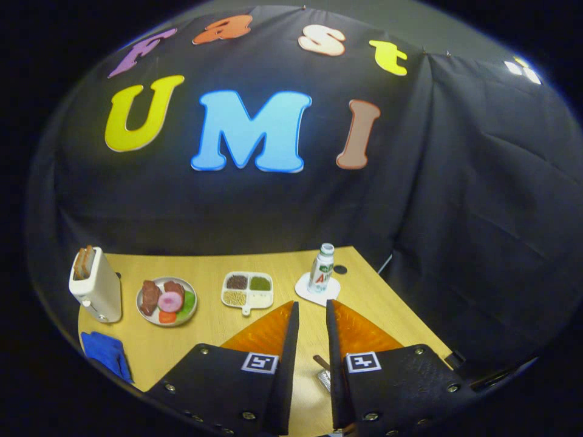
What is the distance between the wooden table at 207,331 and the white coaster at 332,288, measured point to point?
17.6 inches
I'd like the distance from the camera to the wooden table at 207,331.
16.2 inches
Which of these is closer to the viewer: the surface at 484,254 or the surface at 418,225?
the surface at 484,254
